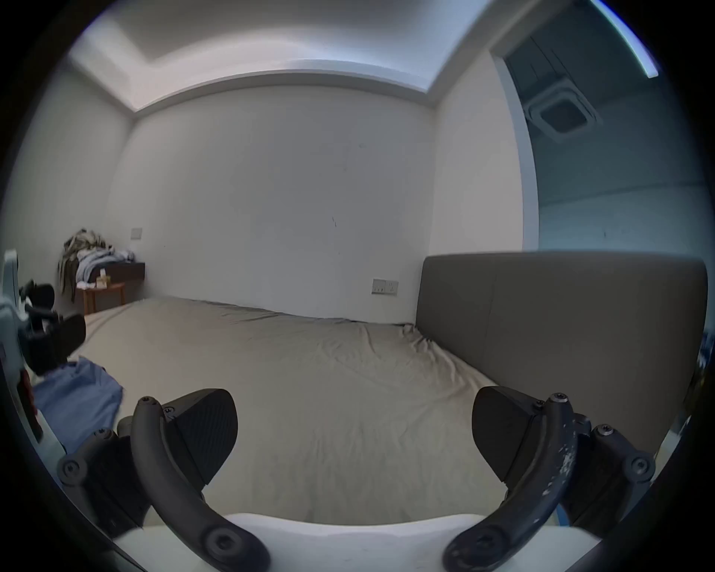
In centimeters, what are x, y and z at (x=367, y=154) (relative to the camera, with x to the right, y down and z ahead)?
(6.7, -93.7, 131.0)

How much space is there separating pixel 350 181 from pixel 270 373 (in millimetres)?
1238

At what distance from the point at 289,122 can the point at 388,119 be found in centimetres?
75.5

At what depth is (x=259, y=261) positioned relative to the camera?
1302 millimetres

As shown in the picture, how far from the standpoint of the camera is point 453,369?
2.516 ft

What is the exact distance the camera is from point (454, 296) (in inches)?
37.92

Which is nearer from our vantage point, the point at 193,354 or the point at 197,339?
the point at 193,354

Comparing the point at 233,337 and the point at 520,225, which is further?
the point at 233,337

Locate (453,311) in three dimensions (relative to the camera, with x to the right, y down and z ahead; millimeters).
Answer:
(462, 119, 952)

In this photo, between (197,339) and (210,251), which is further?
(210,251)

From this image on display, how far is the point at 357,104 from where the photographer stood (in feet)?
4.104

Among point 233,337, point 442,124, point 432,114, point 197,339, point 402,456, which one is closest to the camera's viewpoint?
point 402,456

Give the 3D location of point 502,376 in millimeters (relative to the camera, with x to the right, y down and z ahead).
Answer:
(496, 307, 572)

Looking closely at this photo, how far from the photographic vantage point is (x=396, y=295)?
143.3cm

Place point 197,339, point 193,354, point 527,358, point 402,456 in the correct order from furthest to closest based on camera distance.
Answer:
point 197,339
point 193,354
point 527,358
point 402,456

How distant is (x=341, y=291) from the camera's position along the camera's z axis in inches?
54.59

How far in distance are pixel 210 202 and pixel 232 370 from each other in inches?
50.16

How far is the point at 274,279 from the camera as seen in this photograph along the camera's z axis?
4.351 ft

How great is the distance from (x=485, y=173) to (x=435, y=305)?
2.493 ft

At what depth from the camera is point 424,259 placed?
4.685 ft

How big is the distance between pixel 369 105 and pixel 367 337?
5.598 feet

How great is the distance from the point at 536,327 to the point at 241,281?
5.130ft

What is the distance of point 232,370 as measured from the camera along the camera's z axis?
568mm
